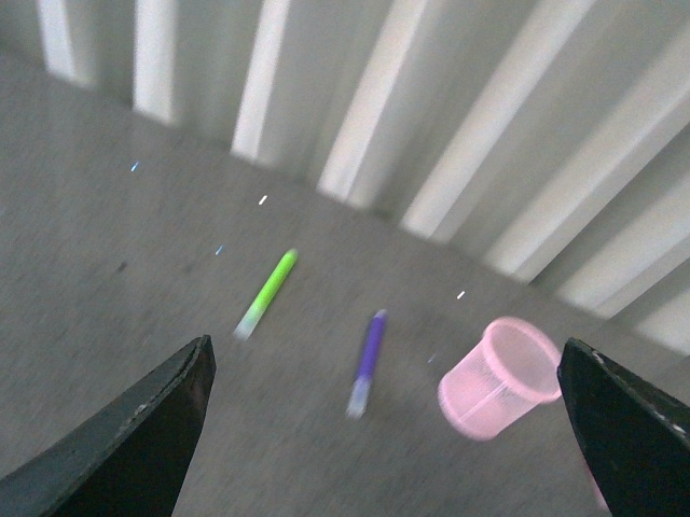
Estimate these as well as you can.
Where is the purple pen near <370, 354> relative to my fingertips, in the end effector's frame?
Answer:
Right 1.8 cm / down 23.8 cm / forward 26.6 cm
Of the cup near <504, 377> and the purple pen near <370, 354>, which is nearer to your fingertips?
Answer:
The cup
